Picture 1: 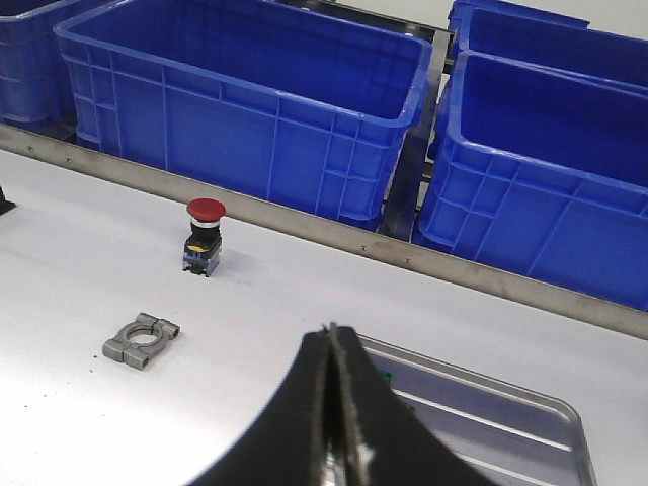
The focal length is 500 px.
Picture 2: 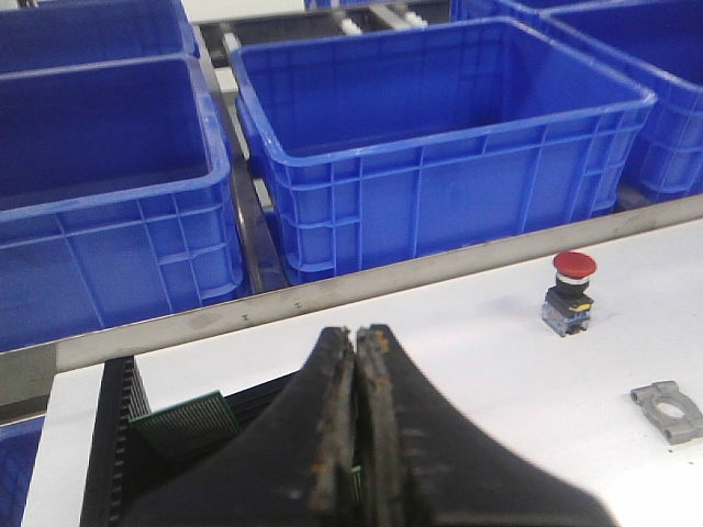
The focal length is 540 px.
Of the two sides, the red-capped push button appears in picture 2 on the right.
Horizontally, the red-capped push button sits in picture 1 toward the left.
